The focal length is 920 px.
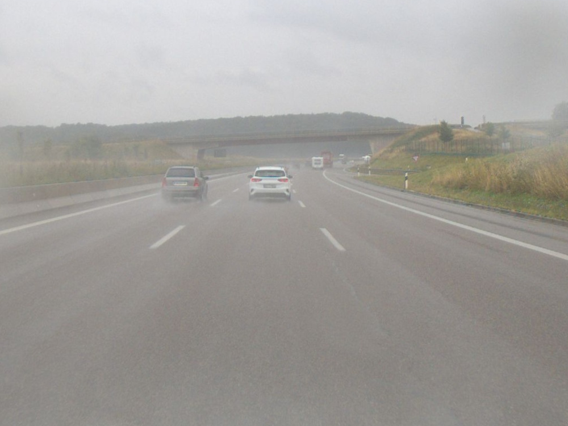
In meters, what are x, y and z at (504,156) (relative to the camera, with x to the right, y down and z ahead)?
(13.30, -3.28, 55.46)

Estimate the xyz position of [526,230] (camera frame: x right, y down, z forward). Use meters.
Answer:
(5.92, 0.41, 22.48)

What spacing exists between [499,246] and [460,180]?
3921 centimetres

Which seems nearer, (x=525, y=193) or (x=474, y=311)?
(x=474, y=311)

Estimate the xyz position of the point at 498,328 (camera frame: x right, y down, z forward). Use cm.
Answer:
(206, 105, 885)

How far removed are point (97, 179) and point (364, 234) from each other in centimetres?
2171

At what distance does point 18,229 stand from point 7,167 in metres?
6.37

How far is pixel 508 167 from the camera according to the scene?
44.7 m

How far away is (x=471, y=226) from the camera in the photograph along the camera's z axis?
2394cm

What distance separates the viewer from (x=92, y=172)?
1572 inches

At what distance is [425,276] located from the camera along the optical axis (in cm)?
1318

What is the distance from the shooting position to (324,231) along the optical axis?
21.6 meters

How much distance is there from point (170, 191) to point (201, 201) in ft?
4.26

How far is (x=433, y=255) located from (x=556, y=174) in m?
24.4

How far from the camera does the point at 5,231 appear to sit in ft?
67.9

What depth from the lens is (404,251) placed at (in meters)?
16.6

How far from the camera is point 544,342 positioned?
8225mm

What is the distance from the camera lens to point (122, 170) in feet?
156

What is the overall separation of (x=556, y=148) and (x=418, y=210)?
500 inches
